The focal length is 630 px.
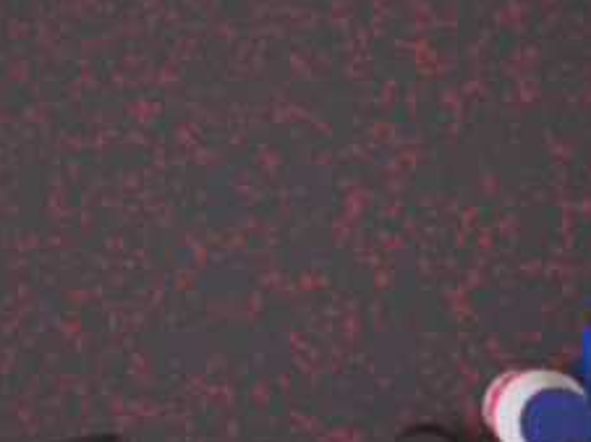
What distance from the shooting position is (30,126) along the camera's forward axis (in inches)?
17.74

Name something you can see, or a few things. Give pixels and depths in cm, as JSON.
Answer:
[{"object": "bottle", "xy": [540, 414], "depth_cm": 22.9}]

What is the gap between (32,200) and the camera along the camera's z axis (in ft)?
1.43

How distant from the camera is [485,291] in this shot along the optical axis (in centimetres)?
35.3

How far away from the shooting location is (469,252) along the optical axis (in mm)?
360

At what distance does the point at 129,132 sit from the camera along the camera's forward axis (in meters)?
0.43

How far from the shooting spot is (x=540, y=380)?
25.5 cm

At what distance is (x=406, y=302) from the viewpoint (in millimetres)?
361
